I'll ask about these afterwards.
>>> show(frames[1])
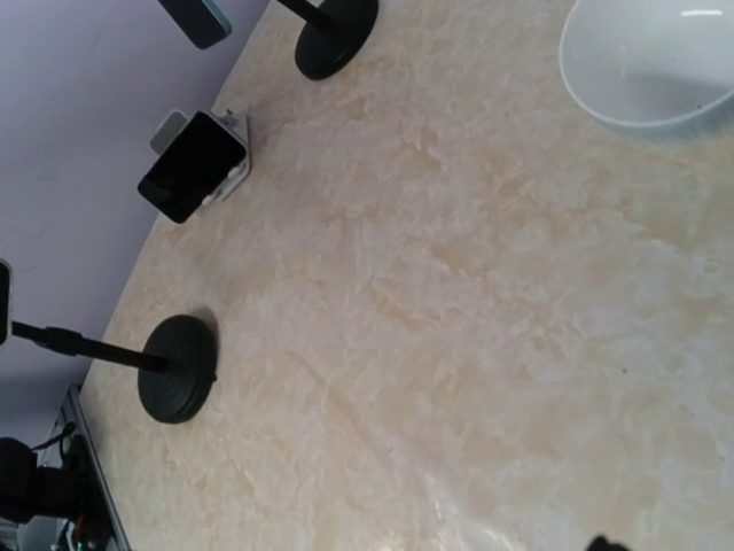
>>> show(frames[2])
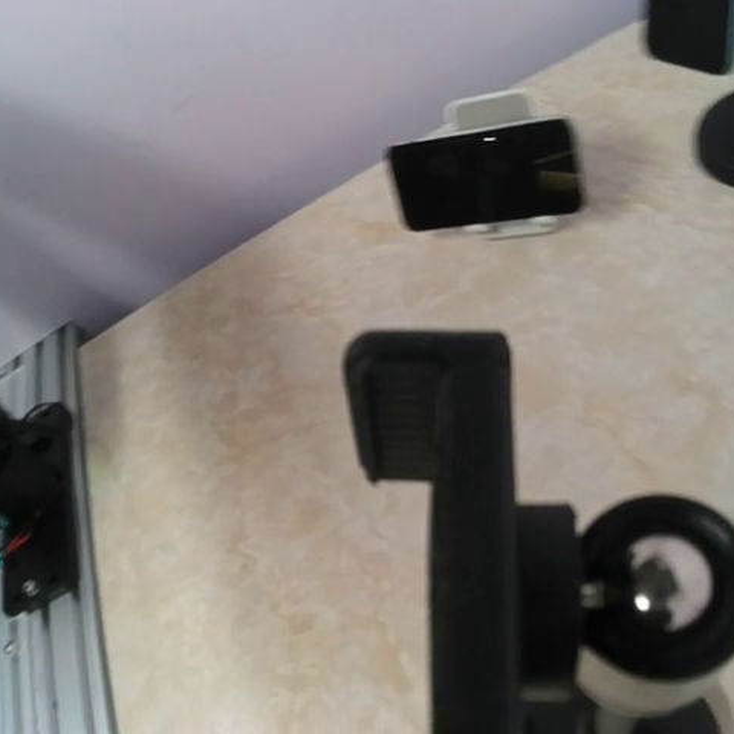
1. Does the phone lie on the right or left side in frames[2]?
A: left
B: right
B: right
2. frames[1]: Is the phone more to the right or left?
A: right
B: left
B: left
